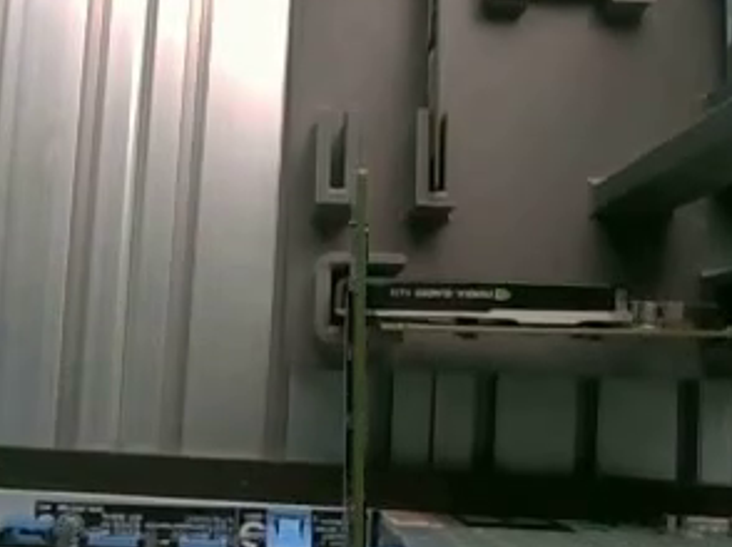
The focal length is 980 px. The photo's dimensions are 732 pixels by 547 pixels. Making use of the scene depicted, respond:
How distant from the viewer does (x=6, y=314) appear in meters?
0.363

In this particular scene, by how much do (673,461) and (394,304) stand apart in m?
0.150

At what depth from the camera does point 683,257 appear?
0.386 metres

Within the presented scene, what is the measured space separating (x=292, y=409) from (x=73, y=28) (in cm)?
17.1

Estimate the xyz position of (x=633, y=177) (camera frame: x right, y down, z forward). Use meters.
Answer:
(0.092, -0.033, 0.348)

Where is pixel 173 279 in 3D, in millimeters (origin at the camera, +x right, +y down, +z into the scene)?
(-74, 3, 370)

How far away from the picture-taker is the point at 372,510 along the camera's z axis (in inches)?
13.78

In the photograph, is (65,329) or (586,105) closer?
(65,329)

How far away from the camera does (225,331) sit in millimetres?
369

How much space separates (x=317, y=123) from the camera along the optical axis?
14.77 inches

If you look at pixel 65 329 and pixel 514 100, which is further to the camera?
pixel 514 100

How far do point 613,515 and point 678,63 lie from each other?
17.8 centimetres

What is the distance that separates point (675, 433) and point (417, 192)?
13.9 cm

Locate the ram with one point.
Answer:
[359, 446]

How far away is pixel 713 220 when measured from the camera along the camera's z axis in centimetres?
39.0

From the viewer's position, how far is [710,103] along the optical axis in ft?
1.280

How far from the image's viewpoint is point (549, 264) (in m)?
0.380
